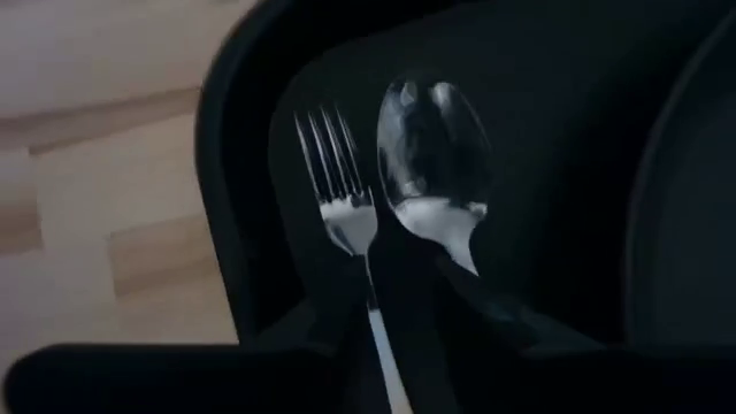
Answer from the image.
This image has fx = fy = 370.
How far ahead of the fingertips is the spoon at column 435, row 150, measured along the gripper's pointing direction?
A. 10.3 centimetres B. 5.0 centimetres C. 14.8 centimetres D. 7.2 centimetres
B. 5.0 centimetres
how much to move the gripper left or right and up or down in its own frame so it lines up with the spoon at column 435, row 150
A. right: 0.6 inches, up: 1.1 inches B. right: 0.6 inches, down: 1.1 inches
A. right: 0.6 inches, up: 1.1 inches
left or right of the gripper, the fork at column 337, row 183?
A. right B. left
B. left
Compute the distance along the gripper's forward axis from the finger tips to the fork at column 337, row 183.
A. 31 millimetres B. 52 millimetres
B. 52 millimetres
